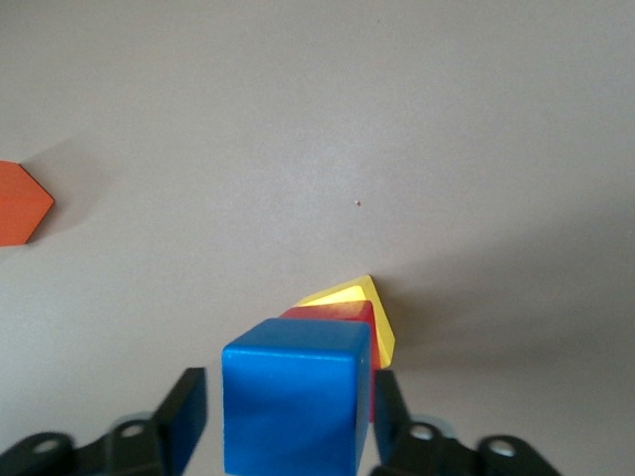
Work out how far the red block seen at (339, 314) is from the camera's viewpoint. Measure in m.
0.214 metres
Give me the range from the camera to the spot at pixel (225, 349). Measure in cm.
15.9 centimetres
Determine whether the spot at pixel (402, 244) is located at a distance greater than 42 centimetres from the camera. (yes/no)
no
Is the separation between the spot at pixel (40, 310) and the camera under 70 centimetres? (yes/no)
yes
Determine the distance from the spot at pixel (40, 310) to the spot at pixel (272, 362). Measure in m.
0.294 metres
